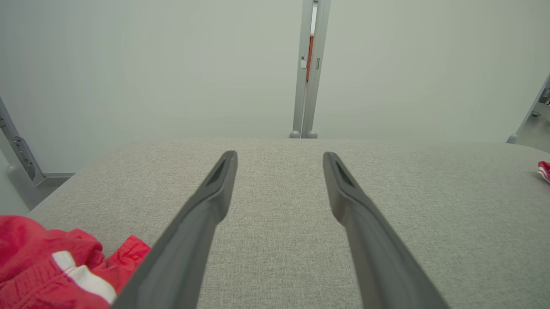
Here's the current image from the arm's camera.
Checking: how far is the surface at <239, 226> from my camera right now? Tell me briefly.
Depth: 255 millimeters.
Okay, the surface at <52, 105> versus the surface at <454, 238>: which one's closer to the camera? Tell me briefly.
The surface at <454, 238> sits closer.
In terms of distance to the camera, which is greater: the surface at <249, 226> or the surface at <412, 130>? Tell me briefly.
The surface at <412, 130> is deeper.
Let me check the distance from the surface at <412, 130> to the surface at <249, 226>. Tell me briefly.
Around 857 millimeters, point to point.
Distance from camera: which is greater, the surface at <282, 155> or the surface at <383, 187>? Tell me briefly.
Looks like the surface at <282, 155>.
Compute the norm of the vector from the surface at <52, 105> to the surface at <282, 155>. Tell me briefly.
My estimate is 831 millimeters.
